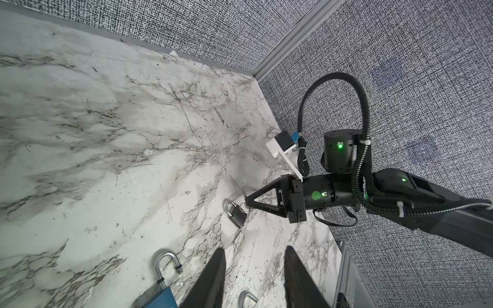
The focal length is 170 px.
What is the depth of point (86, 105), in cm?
23.3
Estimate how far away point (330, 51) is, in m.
0.579
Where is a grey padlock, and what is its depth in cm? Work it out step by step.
Position in the image: (237, 215)
Edge pixels: (226, 203), (244, 222)
Apparent size = √((244 - 226)² + (222 - 203)²) = 26 px
Real size ≈ 5.0 cm
Depth = focal length × real size / apparent size = 170 × 5.0 / 26 = 32.7 cm
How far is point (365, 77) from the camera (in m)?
0.542
